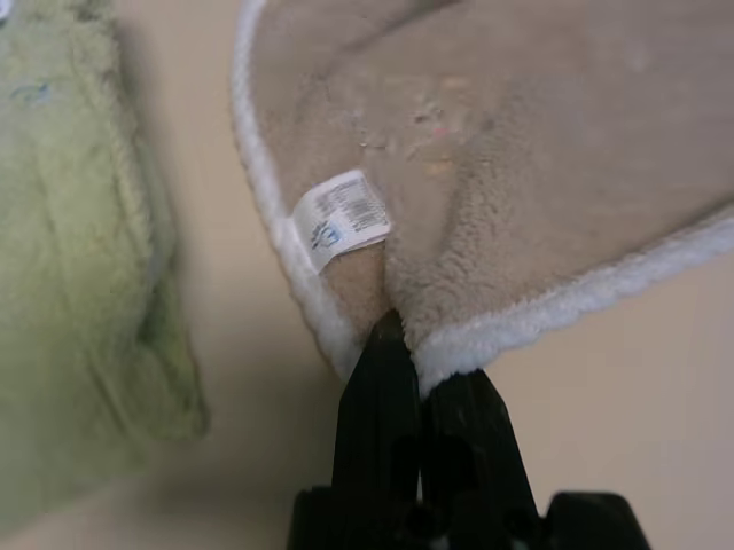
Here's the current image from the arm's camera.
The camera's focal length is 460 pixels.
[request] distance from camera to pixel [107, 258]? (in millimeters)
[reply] 93 mm
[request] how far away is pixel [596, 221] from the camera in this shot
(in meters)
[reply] 0.134 m
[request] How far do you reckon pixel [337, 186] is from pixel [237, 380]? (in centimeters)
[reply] 6.1 cm
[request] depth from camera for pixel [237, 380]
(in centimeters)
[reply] 12.1 cm
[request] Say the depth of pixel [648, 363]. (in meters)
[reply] 0.131 m
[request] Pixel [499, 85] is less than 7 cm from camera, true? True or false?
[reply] false
